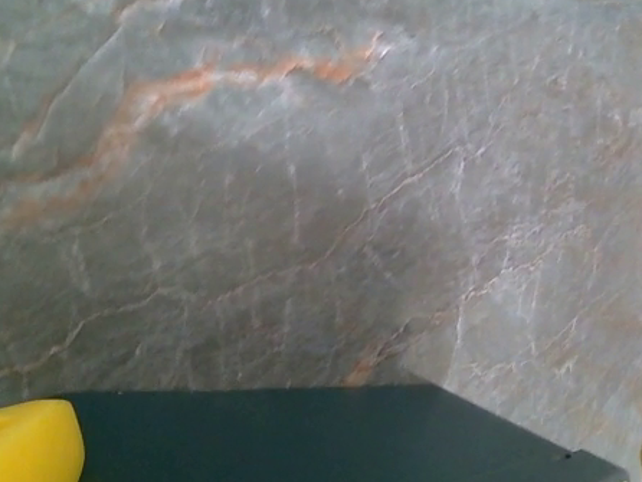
Guess how far the spot at column 631, row 261 is from the lens.
=> Roughly 15.2 inches.
How far does the spot at column 501, row 104 lie from the point of view of this shot?
=> Close to 8.4 inches.
Guess how far the spot at column 415, row 399 is from the lens.
=> Its depth is about 7.6 inches.
Find the distance between the spot at column 493, row 361 and the camera.
=> The depth is 10.4 inches.
Which is the closer of the two, the spot at column 333, row 202 or the spot at column 505, row 69?
=> Going with the spot at column 333, row 202.
So how far away from us is the spot at column 6, row 423 in this picture?
=> 3.3 inches, roughly.
How much is the distance from the spot at column 501, row 104 to the spot at column 415, row 399?
=> Close to 4.5 inches.
